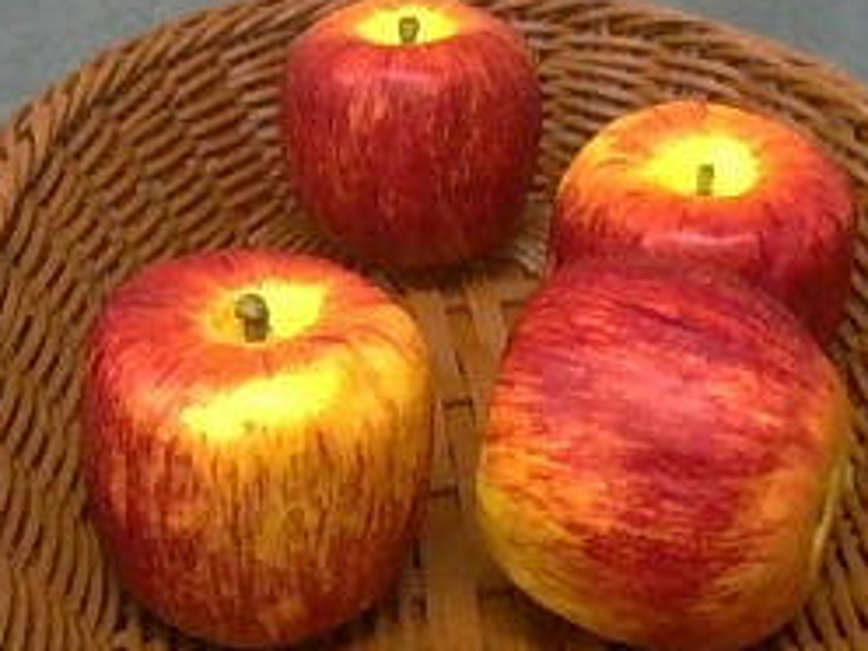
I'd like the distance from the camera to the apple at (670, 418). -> Estimated at 23.7 centimetres.
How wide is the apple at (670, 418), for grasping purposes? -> 6.3 centimetres, roughly.
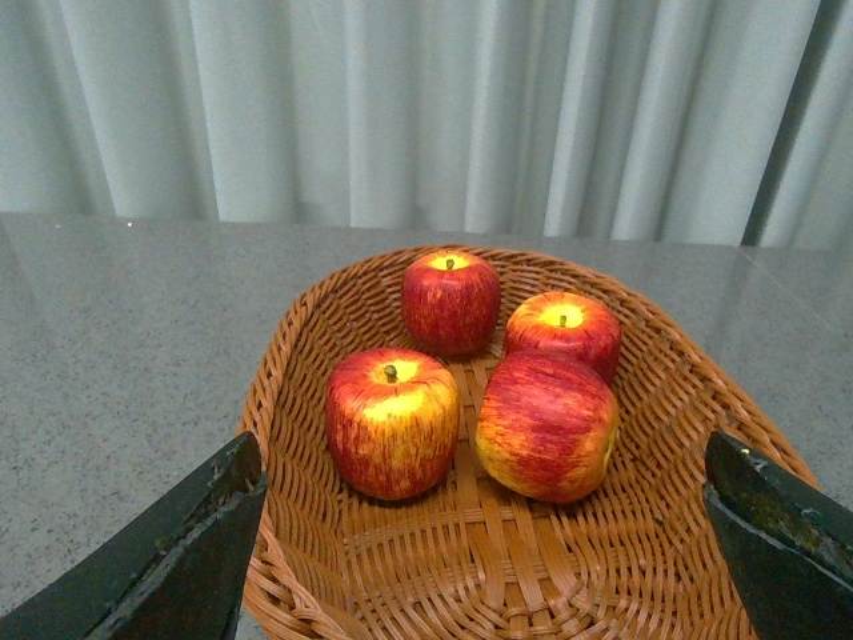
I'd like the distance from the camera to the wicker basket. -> Estimated at 23.9 centimetres.
